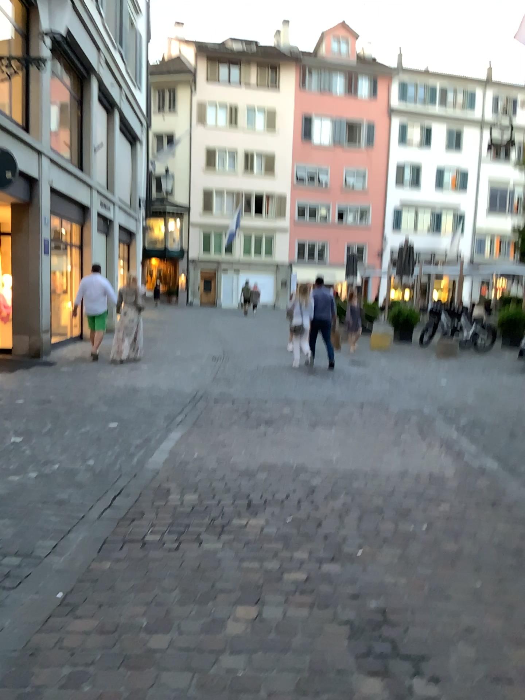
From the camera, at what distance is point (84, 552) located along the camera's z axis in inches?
122

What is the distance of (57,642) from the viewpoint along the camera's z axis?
2271 millimetres

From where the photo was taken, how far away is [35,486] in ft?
13.2

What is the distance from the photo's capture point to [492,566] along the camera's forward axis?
120 inches

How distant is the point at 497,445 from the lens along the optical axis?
469 cm

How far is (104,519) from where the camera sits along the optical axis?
352cm

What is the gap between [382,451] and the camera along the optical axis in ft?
15.7

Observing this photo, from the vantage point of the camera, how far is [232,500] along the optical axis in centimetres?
383

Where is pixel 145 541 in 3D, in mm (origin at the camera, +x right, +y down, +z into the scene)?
(-639, 1092, 3205)

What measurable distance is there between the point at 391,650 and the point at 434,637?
0.77 feet

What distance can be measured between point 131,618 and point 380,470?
2352 mm

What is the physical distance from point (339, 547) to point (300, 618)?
71 cm

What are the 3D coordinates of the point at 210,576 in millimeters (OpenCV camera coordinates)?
(-244, 1124, 2799)

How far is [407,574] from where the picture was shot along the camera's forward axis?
2.84m

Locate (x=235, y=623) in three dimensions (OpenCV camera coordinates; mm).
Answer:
(-108, 1155, 2400)

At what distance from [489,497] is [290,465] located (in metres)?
1.47
